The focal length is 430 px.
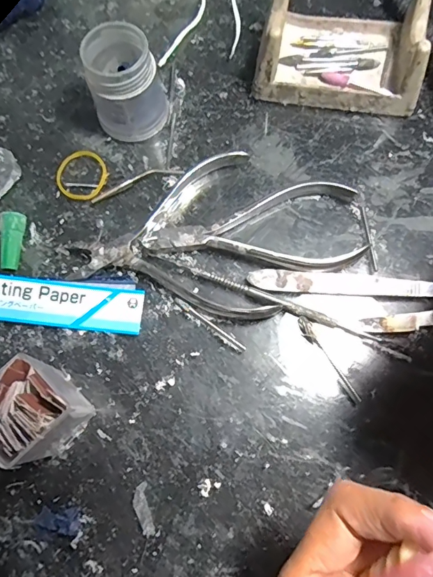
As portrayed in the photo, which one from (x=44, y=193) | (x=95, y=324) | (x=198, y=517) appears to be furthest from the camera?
(x=44, y=193)

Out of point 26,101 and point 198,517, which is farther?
point 26,101

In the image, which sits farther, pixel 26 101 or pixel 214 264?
pixel 26 101

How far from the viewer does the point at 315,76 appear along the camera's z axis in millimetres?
274

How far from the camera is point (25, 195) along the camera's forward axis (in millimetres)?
265

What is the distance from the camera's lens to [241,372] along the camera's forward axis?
9.17 inches

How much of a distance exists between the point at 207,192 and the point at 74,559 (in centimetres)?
20.4

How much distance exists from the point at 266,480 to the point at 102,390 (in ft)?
0.314

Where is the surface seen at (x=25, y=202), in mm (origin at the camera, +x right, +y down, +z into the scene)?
(-116, -52, 264)

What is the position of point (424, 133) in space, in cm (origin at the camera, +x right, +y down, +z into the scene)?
(12.9, -9.6, 26.9)

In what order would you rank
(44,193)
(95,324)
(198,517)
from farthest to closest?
(44,193)
(95,324)
(198,517)

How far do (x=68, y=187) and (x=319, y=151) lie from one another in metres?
0.156

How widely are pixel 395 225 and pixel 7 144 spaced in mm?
244

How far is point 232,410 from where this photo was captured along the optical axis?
0.227m

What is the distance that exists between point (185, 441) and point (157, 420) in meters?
0.018

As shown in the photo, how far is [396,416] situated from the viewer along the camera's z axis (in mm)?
223

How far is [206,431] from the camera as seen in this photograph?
223mm

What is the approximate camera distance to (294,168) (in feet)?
0.873

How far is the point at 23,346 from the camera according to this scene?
0.237 meters

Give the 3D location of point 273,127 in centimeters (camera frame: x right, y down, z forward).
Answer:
(3.6, -10.2, 27.5)

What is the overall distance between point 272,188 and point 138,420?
0.506ft

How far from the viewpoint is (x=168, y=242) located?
243 millimetres

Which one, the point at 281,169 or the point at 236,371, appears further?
the point at 281,169
